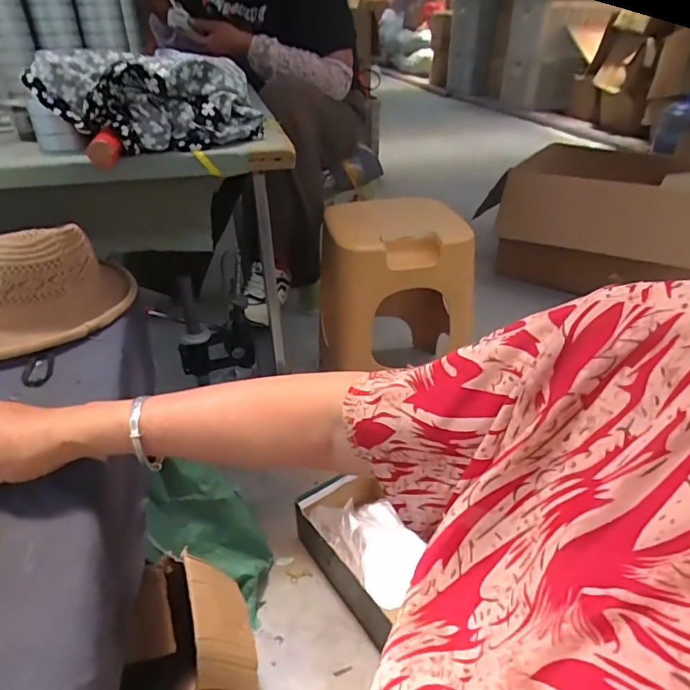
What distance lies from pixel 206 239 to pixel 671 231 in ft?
4.769

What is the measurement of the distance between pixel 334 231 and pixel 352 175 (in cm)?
47.1

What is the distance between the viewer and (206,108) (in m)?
0.596

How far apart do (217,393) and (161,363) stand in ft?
2.413

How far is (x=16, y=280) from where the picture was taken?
1.826 ft

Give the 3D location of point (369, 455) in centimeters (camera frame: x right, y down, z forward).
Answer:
(1.7, 7.6, 34.4)

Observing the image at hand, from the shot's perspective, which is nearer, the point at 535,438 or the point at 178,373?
the point at 535,438

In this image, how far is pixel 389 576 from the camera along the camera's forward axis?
83.8 centimetres

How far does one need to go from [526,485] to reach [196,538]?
2.349 feet

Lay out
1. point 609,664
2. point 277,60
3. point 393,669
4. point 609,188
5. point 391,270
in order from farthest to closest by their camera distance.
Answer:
1. point 609,188
2. point 277,60
3. point 391,270
4. point 393,669
5. point 609,664

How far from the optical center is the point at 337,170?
133.1 cm

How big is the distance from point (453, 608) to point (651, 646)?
0.096m

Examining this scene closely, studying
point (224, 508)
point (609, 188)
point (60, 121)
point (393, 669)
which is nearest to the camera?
point (393, 669)

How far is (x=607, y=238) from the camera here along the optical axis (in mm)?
1542

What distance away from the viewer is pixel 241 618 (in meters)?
0.641

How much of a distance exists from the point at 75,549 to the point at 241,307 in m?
0.724

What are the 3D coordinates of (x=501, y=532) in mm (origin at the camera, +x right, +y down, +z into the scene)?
(69, 83, 222)

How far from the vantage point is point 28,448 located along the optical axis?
0.376 metres

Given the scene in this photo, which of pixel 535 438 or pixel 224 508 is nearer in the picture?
pixel 535 438

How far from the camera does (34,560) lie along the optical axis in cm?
37.2

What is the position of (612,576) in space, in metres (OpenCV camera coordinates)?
(0.091, 0.079, 0.171)

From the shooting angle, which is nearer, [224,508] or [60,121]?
[60,121]

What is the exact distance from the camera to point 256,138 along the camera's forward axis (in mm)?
648
